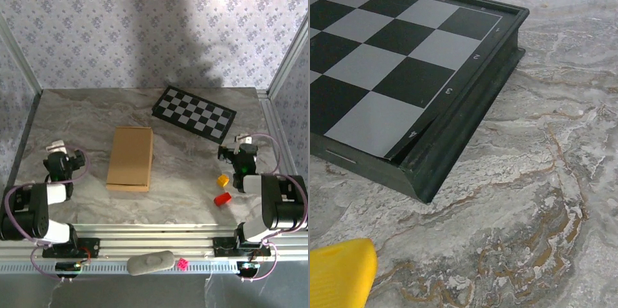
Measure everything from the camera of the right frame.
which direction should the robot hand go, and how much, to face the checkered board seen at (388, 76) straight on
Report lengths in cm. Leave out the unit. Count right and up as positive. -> (-7.7, 4.2)
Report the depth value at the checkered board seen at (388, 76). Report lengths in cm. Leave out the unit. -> 17.5
